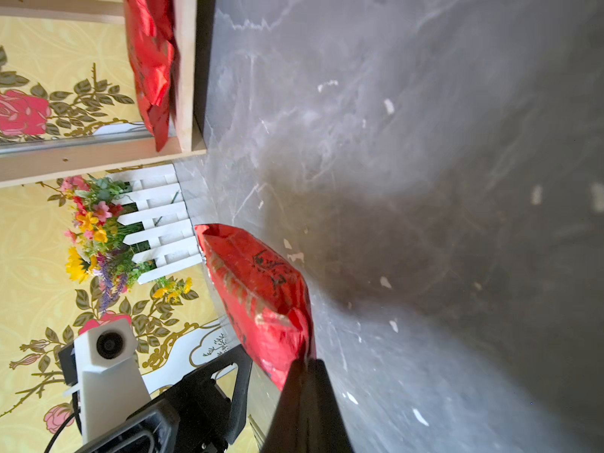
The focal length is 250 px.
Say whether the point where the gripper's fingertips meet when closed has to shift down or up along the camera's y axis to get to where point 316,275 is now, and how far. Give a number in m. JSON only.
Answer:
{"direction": "up", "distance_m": 0.025}

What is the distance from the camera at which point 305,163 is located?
12.7 centimetres

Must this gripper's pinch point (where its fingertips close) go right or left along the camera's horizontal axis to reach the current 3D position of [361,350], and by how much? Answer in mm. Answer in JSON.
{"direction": "right", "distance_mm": 29}

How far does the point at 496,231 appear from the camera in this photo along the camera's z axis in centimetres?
6.5

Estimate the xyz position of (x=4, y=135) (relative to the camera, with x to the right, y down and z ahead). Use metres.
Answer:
(-0.629, -0.179, 0.539)

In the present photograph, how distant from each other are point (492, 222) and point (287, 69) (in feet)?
0.34

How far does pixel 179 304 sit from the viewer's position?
2.046 ft

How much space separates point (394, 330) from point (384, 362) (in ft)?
0.07

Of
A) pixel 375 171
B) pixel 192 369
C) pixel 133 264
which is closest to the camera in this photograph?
pixel 375 171

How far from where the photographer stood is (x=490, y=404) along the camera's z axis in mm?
79

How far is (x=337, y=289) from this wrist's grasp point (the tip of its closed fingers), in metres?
0.05

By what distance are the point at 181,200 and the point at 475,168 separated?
558mm

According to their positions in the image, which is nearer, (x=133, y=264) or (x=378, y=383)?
(x=378, y=383)

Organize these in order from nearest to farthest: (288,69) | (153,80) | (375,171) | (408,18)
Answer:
(408,18), (375,171), (288,69), (153,80)

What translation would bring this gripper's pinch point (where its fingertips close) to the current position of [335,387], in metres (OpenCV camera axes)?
(0.021, 0.047, 0.071)

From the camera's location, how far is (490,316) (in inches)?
2.83

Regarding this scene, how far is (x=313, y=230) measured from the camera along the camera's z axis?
138 mm

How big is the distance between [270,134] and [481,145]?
112mm

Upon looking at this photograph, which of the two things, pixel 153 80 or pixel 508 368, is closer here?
pixel 508 368

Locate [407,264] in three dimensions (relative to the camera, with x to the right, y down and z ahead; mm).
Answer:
(38, 13, 91)

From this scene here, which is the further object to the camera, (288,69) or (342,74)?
(288,69)

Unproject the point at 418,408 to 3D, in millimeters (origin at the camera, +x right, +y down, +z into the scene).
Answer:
(48, 71, 106)

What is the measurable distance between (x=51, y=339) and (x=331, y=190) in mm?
697

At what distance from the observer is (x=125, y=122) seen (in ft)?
2.10

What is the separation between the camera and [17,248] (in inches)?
21.00

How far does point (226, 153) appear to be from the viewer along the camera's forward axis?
0.23 m
